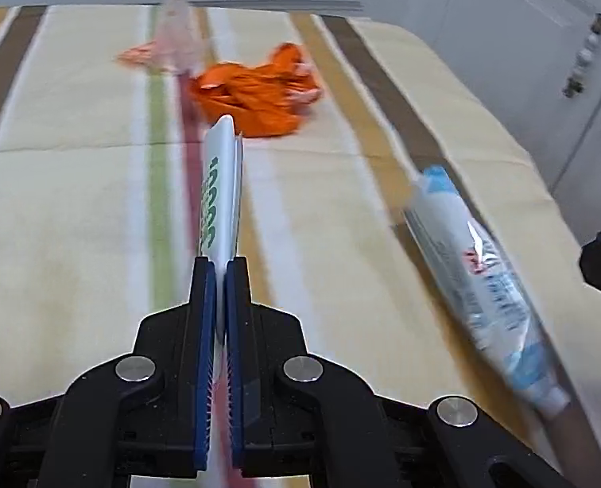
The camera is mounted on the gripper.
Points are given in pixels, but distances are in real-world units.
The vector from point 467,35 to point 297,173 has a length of 58.8 centimeters.
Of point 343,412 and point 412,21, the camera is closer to point 343,412.
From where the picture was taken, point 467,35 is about 71.1 centimeters away.
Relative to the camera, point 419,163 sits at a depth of 30.4 centimeters.
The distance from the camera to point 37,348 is 17.7 centimeters.
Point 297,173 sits 27.7 centimeters from the camera.
